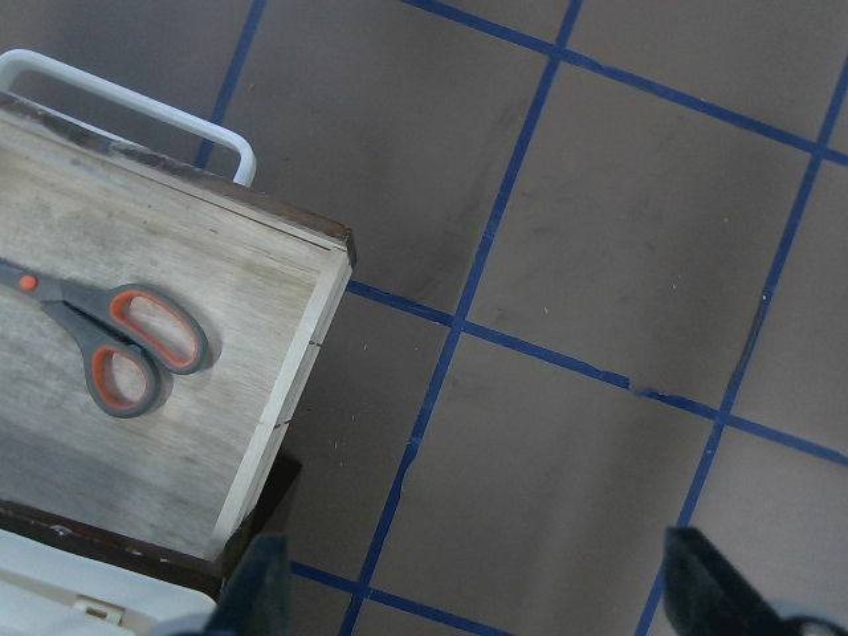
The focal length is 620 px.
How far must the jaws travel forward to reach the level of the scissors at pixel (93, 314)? 227 mm
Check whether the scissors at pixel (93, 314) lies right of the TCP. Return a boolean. False
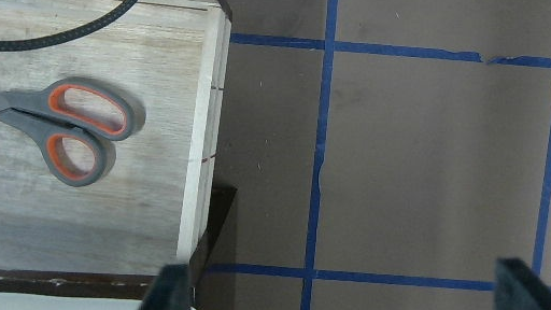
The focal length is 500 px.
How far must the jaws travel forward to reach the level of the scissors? 225 mm
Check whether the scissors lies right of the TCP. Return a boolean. False
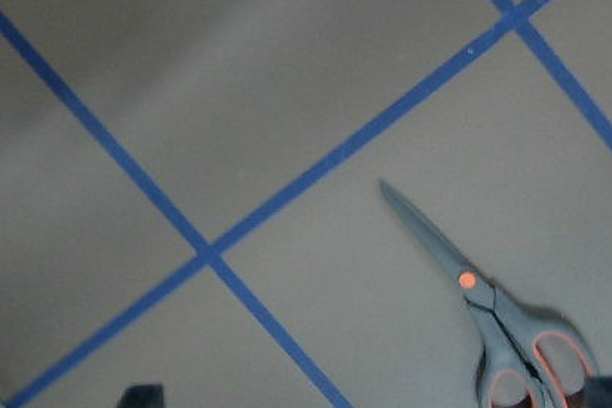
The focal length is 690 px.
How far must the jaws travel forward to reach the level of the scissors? 238 mm
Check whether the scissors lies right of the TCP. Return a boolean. True
